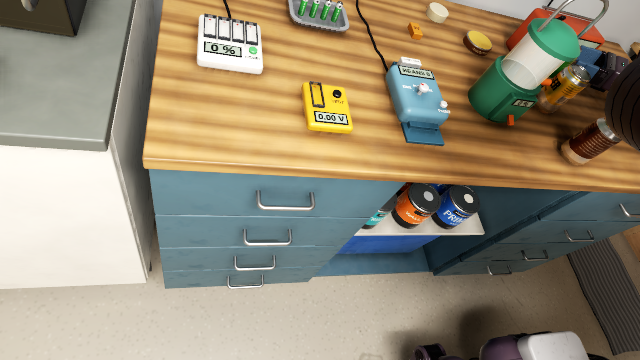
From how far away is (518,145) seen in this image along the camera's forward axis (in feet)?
2.792

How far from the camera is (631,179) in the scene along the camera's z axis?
924 mm

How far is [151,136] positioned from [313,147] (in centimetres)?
26.6

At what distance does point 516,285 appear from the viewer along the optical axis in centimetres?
178.1

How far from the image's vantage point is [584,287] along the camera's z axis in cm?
189.7

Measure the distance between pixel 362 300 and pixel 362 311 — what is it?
44mm

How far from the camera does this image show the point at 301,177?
0.694 metres

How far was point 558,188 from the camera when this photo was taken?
2.786ft

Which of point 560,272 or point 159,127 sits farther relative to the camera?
point 560,272

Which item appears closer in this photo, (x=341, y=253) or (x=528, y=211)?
(x=528, y=211)

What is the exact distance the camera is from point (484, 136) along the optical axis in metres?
0.829

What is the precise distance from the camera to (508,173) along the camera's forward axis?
2.587 ft

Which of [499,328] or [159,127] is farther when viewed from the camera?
[499,328]

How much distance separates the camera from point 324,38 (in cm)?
83.2

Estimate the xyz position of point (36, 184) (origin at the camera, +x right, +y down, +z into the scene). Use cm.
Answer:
(-49.5, 0.8, 64.0)

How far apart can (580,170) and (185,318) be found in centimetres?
125.9

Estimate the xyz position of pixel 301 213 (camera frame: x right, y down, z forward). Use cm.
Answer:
(-4.2, 7.6, 83.3)

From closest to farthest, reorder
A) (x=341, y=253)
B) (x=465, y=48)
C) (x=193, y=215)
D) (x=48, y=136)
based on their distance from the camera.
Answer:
(x=48, y=136) → (x=193, y=215) → (x=465, y=48) → (x=341, y=253)

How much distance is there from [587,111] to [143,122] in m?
1.202

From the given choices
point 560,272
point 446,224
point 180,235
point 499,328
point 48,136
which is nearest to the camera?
point 48,136

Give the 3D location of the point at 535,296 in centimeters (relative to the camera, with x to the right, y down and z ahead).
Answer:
(104.8, 56.6, 178.3)

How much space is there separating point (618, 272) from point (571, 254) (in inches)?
12.51

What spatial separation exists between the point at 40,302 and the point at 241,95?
3.428 feet
